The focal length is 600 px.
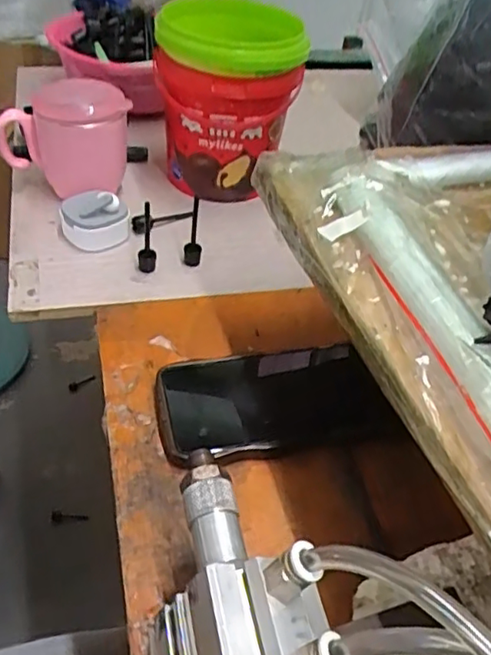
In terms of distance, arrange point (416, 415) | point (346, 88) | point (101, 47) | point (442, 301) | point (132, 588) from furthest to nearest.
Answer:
1. point (346, 88)
2. point (101, 47)
3. point (132, 588)
4. point (442, 301)
5. point (416, 415)

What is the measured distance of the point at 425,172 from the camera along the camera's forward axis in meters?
0.355

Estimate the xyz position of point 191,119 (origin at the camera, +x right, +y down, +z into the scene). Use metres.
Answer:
(-0.047, -0.182, 0.524)

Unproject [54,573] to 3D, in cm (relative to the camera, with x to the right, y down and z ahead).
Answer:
(-34.1, 43.9, 108.5)

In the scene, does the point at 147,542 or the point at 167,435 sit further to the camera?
the point at 167,435

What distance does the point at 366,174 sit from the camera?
1.106 ft

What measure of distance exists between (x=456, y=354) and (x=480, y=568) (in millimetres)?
108

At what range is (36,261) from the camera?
1.606 feet

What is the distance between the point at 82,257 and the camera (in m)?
0.500

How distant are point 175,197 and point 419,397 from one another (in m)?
0.453

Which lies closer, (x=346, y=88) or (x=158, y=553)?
(x=158, y=553)

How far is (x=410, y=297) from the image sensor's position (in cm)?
27.4

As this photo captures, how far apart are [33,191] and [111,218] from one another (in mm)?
112

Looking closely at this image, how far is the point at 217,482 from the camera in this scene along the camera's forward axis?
277 millimetres

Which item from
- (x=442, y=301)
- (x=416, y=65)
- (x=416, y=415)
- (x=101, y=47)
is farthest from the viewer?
(x=101, y=47)

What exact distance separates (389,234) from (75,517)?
0.958 metres

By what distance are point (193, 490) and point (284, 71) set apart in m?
0.389

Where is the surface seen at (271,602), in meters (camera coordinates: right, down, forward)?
(0.009, 0.099, 0.219)

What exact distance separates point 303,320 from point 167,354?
0.106 meters

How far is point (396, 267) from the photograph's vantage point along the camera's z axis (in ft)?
0.940

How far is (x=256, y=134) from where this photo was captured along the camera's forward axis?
1.777 ft

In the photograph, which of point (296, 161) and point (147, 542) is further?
point (296, 161)

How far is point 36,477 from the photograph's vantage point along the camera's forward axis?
3.646 feet
